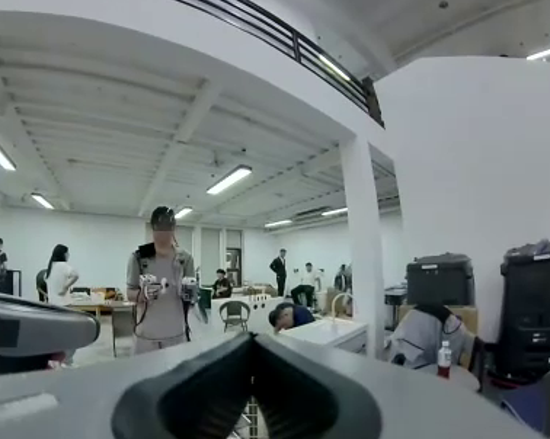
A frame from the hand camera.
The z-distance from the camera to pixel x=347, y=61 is 479.9 cm.
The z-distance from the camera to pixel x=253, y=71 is 135.4 cm.
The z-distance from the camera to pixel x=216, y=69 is 125.7 cm.
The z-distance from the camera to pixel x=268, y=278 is 576.7 cm.
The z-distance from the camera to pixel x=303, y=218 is 547.3 cm.
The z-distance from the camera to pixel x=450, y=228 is 210.3 cm.
